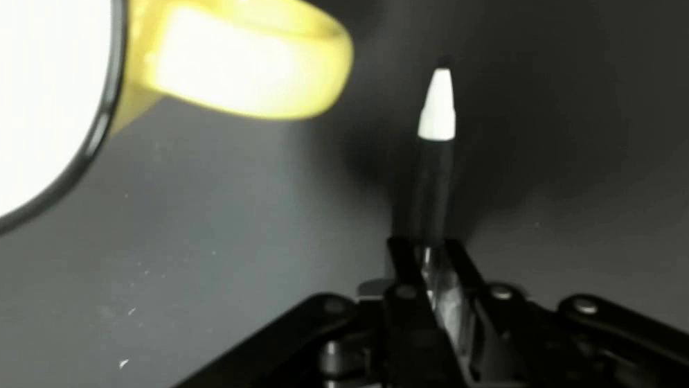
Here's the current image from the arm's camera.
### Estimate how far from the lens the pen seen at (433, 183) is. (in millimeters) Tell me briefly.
From the viewpoint of this photo, the pen seen at (433, 183) is 155 millimetres away.

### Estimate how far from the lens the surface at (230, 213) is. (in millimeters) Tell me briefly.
From the viewpoint of this photo, the surface at (230, 213) is 180 millimetres away.

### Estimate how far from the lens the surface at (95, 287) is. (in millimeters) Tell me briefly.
From the viewpoint of this photo, the surface at (95, 287) is 196 millimetres away.

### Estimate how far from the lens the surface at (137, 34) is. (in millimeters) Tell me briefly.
From the viewpoint of this photo, the surface at (137, 34) is 75 millimetres away.

